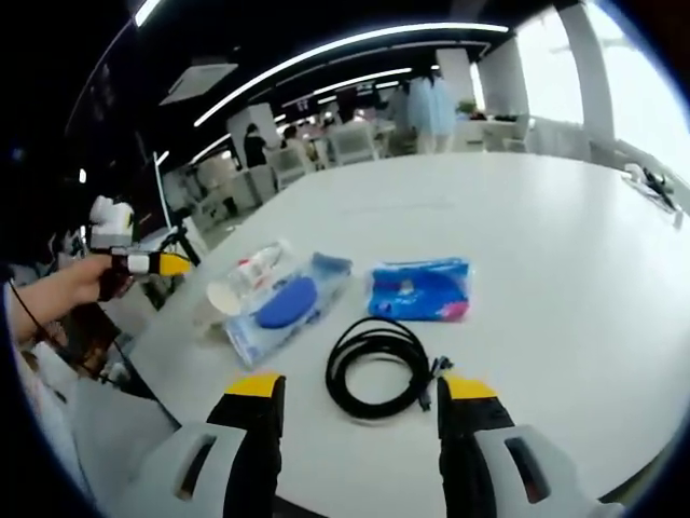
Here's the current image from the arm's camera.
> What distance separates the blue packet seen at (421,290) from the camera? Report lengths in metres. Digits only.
0.288
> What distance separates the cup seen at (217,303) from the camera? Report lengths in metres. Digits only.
0.288
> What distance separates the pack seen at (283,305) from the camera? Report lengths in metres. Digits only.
0.331
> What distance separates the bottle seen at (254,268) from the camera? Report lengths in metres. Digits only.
0.391
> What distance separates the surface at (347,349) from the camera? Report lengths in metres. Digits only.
0.255
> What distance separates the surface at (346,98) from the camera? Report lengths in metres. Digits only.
2.601
